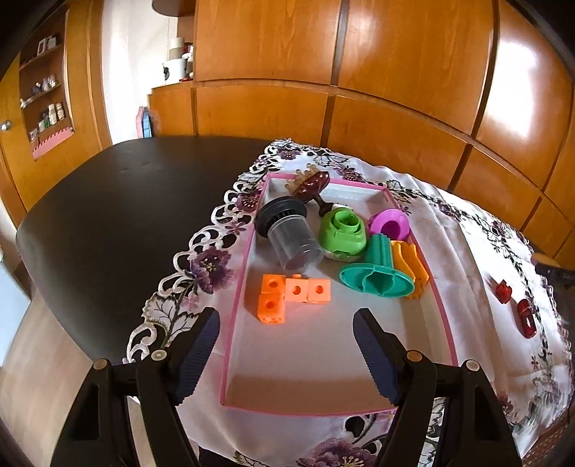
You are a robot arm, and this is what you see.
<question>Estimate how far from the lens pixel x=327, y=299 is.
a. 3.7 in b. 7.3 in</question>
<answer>b. 7.3 in</answer>
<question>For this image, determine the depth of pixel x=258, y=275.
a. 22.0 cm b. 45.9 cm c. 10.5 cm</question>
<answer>a. 22.0 cm</answer>
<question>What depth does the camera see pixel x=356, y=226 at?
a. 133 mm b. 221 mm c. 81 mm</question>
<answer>b. 221 mm</answer>
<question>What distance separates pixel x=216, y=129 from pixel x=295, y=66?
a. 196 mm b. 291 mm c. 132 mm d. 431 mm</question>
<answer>b. 291 mm</answer>
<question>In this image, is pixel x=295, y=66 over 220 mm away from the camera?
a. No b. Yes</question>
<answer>b. Yes</answer>
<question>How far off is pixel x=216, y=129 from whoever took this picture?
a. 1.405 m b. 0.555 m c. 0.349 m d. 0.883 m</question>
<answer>b. 0.555 m</answer>
